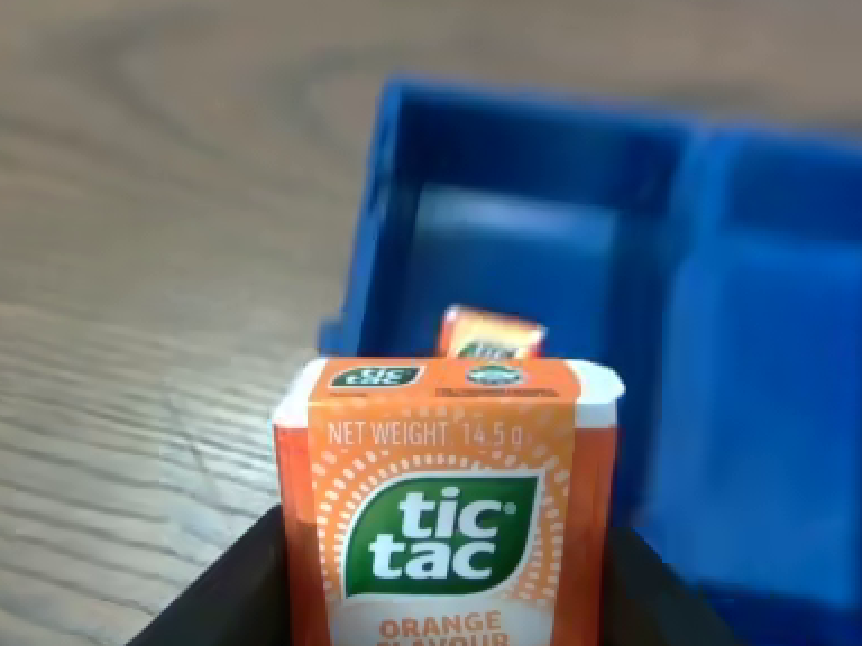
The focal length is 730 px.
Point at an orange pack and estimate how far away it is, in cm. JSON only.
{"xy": [443, 451], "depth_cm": 7.8}
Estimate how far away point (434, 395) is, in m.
0.08
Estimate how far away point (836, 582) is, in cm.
26.9
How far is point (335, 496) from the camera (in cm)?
7.9
